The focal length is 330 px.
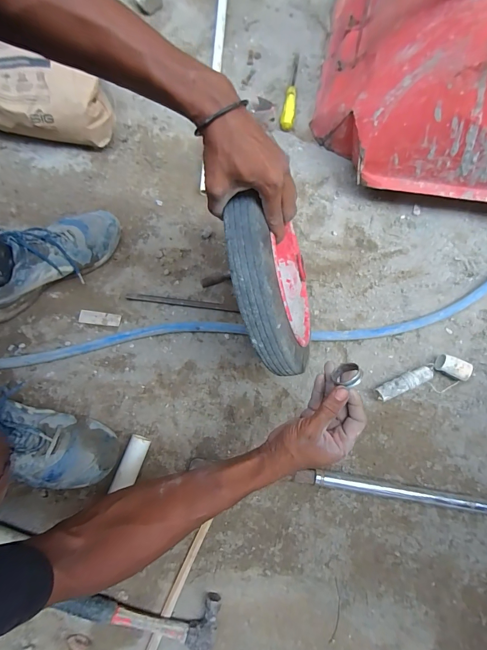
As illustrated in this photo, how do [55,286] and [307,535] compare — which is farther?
[55,286]

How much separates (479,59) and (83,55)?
55.7 centimetres

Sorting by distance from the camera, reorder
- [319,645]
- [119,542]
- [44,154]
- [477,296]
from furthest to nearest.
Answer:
[44,154]
[477,296]
[319,645]
[119,542]

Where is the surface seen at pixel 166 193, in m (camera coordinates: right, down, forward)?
(-0.156, -0.267, 0.669)

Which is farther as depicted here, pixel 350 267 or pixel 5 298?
pixel 350 267

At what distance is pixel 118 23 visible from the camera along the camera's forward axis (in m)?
0.272

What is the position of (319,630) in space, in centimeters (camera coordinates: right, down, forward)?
(11.4, 45.8, 48.3)

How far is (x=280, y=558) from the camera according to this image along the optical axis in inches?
19.91

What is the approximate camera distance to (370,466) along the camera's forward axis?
0.547m

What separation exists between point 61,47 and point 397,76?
52.9 centimetres

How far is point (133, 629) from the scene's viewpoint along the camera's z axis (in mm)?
469

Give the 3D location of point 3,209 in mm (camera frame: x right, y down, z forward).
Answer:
(-463, -222, 643)

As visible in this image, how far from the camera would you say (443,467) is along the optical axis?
54.7 cm

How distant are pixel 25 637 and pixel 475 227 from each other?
1.036 m

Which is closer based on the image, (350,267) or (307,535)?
(307,535)

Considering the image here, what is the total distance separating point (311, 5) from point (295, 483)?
107.6cm

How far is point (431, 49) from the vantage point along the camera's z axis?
0.517 m

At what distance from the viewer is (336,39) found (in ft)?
2.495

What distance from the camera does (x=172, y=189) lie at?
0.671 metres

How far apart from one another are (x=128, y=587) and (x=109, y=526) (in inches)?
9.35

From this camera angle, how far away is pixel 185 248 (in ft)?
2.087

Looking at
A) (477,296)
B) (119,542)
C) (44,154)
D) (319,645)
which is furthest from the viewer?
(44,154)

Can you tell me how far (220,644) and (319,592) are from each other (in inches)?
6.45
